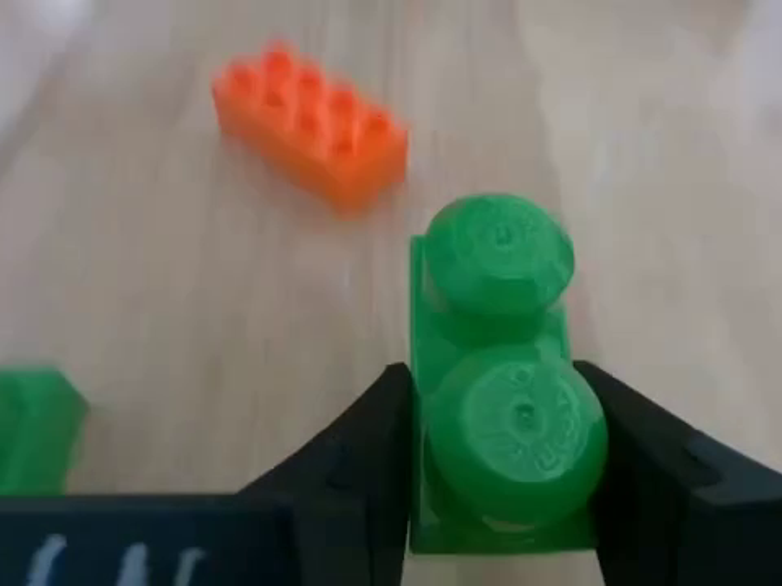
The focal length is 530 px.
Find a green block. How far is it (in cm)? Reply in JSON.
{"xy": [512, 428], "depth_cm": 7.3}
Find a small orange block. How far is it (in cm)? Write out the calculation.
Position in the image: (329, 137)
Edge pixels: (227, 68), (394, 182)
Size in the image = √((394 − 227)² + (182 − 68)²) = 202 px
Physical size ≈ 6.8 cm
Distance from the camera = focal length × physical size ÷ size in the image = 530 × 6.8 ÷ 202 = 17.8 cm
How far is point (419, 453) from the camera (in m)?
0.088
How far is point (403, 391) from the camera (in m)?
0.091
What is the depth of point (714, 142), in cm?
22.4
